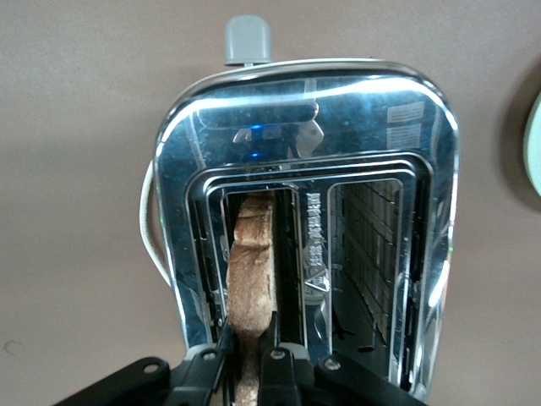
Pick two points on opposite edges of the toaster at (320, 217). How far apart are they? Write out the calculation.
Real span: about 15.3 cm
Endpoints: (157, 194), (452, 237)
Span in pixels = sqrt((452 - 157)^2 + (237 - 194)^2) = 298 px
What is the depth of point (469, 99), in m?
0.33
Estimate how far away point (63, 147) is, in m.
0.32
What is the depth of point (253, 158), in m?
0.15
